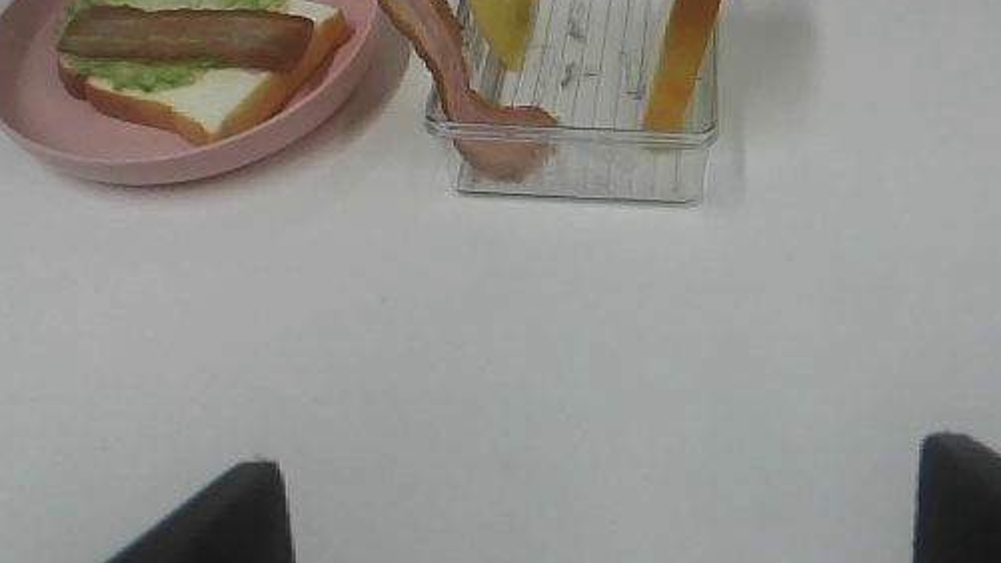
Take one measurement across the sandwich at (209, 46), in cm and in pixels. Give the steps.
Actual span ≈ 14.1 cm
Opposite edges: (72, 0), (307, 80)
Span in pixels = √((307 − 72)² + (80 − 0)²) = 248 px
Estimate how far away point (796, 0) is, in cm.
57.4
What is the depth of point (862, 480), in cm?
38.0
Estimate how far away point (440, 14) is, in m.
0.47
